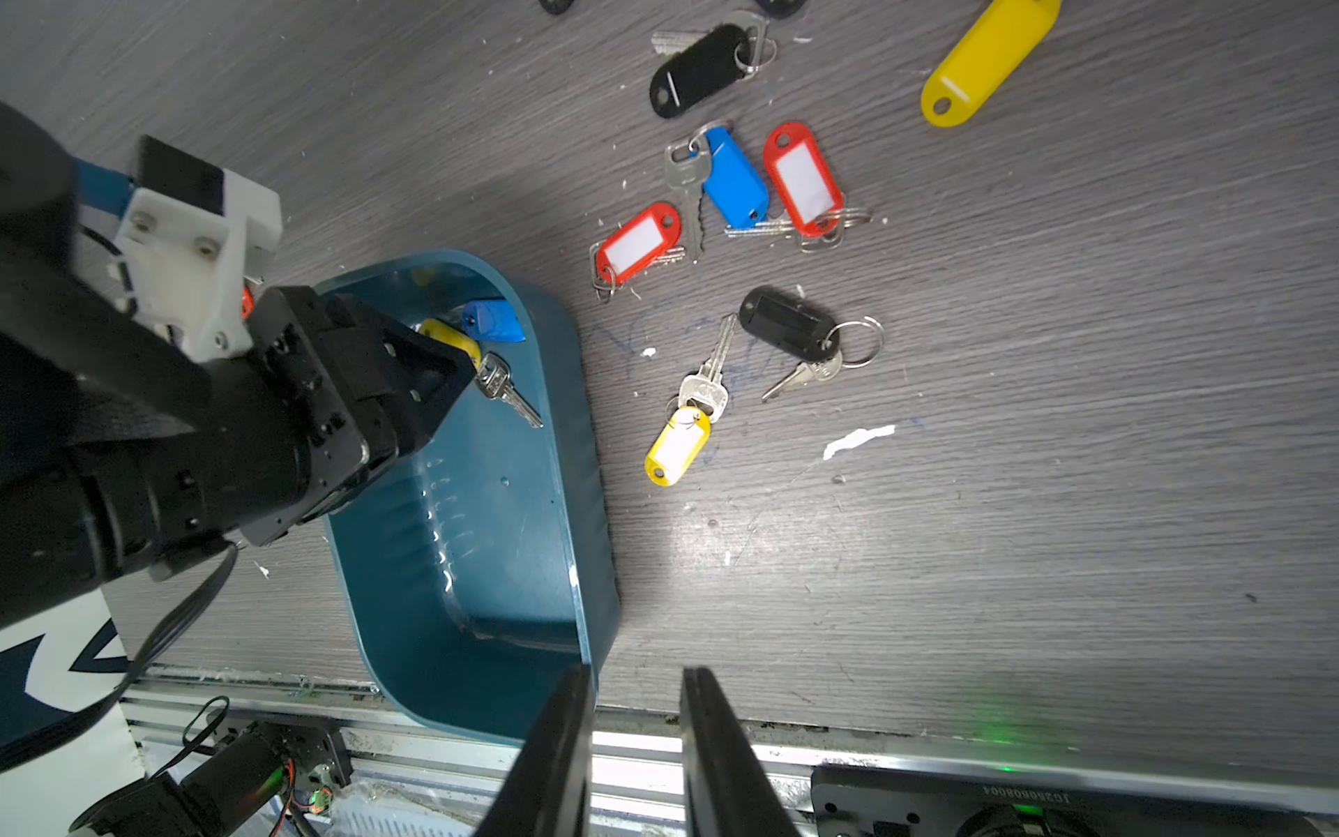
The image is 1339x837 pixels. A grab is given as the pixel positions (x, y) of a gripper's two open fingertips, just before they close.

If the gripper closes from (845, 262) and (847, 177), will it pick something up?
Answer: Yes

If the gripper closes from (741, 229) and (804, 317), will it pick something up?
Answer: No

